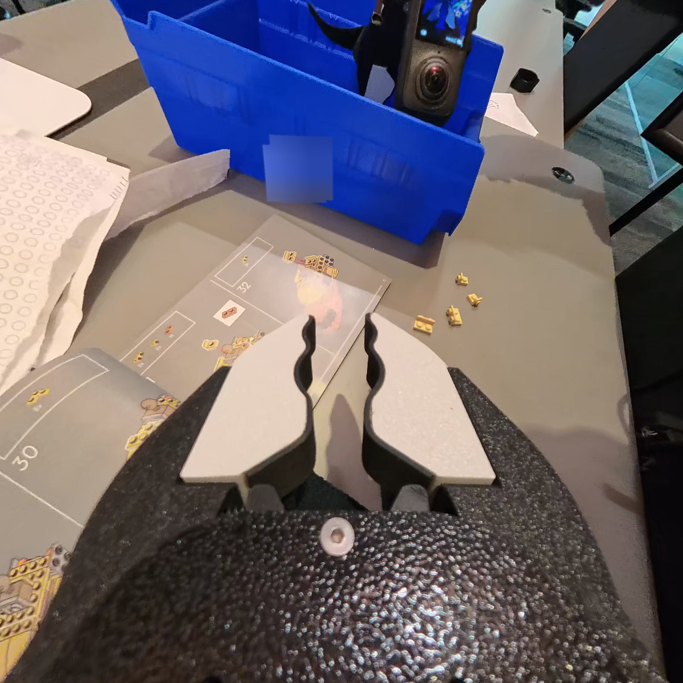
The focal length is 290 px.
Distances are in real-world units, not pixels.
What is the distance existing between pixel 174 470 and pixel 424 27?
0.912ft

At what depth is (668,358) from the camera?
238 mm

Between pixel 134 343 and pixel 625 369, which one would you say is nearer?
pixel 134 343

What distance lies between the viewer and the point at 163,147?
0.285 metres

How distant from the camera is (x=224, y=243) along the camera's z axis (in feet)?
0.809

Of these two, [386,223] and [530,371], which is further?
[386,223]

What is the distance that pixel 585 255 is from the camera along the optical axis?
33.3cm

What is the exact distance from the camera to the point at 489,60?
301 millimetres

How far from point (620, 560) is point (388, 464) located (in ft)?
0.799

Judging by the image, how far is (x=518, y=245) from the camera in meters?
0.319

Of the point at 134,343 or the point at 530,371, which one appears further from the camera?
the point at 530,371

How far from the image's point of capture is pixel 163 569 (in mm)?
45

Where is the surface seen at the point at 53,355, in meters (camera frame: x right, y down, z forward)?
(-0.181, 0.009, 0.181)

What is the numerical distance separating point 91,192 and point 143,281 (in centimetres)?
7.9

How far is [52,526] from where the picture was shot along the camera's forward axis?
0.125m

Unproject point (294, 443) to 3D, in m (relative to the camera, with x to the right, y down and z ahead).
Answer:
(-0.011, 0.025, 0.069)

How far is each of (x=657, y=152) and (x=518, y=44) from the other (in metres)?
2.922
